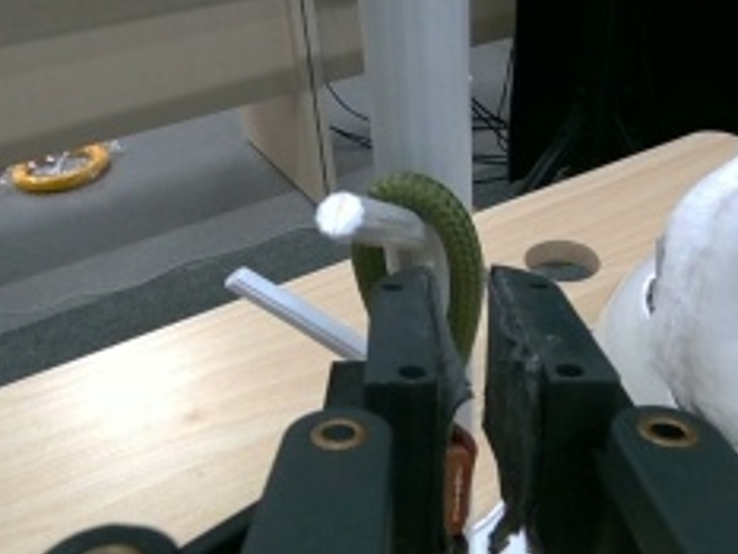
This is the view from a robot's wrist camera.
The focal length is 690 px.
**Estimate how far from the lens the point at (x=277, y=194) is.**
Around 6.0 feet.

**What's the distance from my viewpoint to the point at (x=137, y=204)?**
Around 6.0 feet.

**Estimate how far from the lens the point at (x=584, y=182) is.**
Around 1.7 feet.

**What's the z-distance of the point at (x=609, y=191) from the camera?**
Around 1.7 feet.

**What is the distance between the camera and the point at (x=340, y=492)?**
Around 0.2 feet.

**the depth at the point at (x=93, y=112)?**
Around 4.4 feet.

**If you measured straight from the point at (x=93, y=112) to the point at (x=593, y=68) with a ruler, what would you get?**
Around 3.2 feet.

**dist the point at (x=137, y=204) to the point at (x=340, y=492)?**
Around 6.2 feet.

